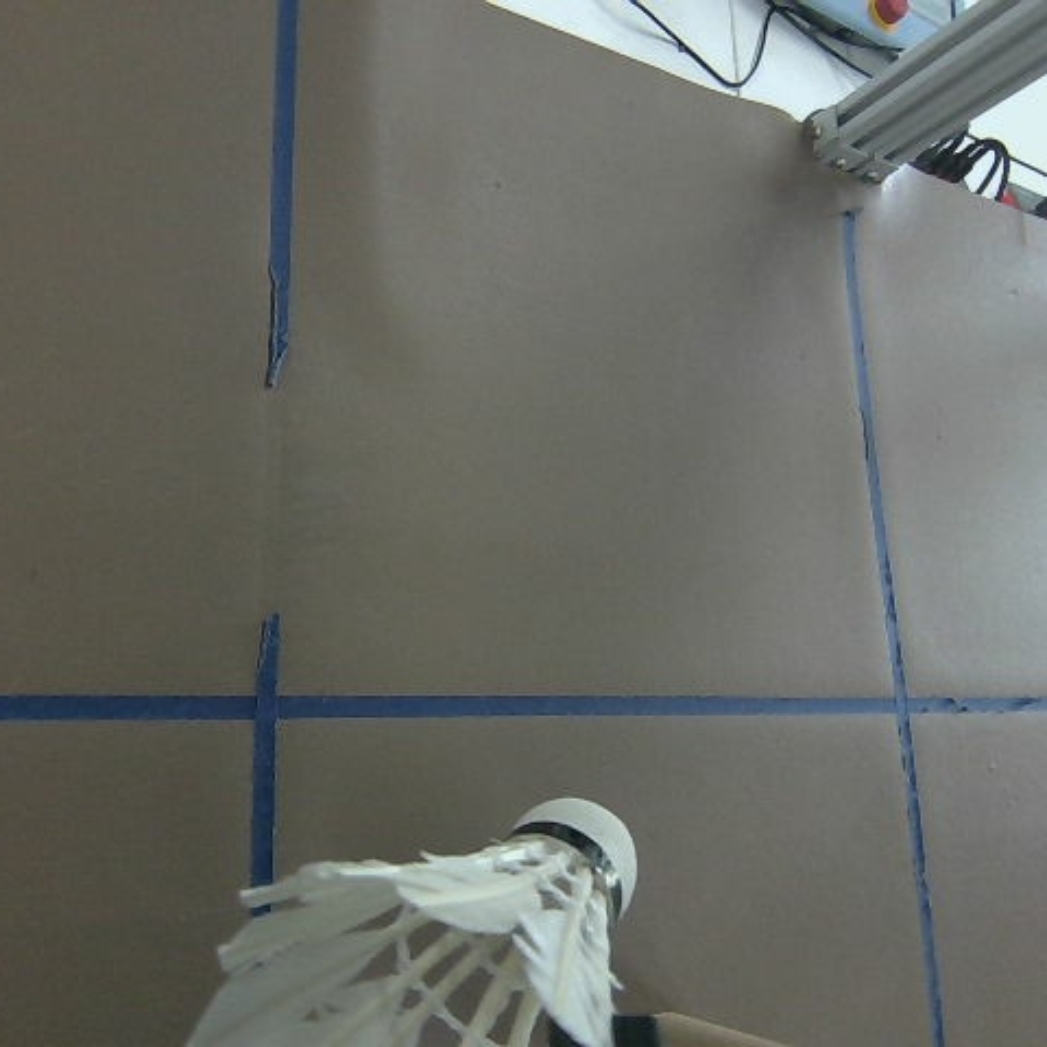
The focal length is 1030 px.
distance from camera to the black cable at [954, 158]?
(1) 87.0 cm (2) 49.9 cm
(1) 87.0 cm
